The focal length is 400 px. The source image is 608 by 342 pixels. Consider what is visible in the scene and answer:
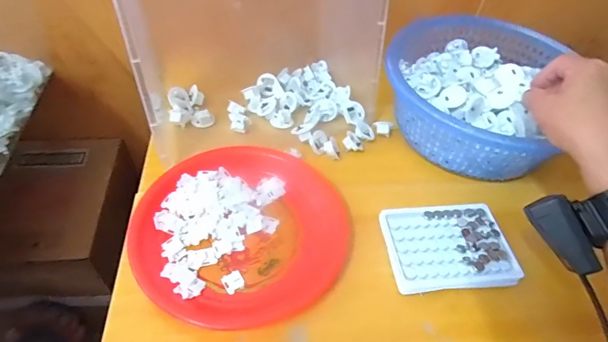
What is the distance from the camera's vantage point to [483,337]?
1.291ft

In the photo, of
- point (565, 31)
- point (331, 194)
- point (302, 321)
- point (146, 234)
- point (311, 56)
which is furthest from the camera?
point (565, 31)

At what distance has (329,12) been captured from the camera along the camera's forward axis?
1.989 ft

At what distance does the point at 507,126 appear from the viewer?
49.5 centimetres

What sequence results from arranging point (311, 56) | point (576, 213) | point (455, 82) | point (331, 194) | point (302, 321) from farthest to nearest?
point (311, 56) > point (455, 82) > point (331, 194) > point (302, 321) > point (576, 213)

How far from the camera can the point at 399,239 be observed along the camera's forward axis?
0.438 m

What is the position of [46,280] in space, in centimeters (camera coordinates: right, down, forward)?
(-49.9, 21.2, 75.6)

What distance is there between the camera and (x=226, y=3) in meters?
0.611

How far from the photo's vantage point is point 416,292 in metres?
0.402

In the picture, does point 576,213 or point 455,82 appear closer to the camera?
point 576,213

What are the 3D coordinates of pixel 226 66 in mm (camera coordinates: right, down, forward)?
(-125, -170, 649)

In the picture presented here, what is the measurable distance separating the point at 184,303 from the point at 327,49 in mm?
432

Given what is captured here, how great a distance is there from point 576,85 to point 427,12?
0.348m

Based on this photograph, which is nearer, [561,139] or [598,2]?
[561,139]

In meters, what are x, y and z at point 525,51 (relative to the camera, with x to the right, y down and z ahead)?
(0.325, -0.175, 0.595)

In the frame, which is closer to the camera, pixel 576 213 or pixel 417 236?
pixel 576 213

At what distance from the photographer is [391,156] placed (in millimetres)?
564

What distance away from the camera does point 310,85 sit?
62.0cm

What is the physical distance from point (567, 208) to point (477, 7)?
0.428m

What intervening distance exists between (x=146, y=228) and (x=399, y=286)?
278 millimetres

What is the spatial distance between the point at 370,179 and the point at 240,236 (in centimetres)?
20.0

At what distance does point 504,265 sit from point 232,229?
0.296 meters

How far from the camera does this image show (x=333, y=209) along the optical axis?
1.523 feet
